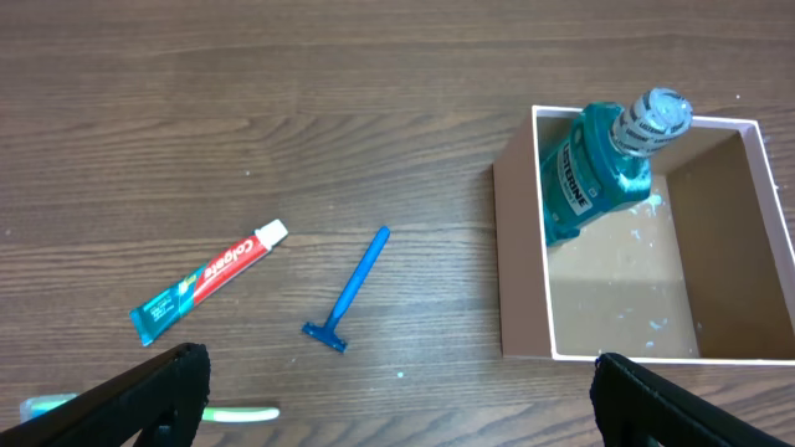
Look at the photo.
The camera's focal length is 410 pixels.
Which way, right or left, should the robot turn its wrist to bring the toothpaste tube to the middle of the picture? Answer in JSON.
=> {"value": "left"}
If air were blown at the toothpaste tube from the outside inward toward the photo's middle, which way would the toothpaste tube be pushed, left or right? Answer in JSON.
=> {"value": "right"}
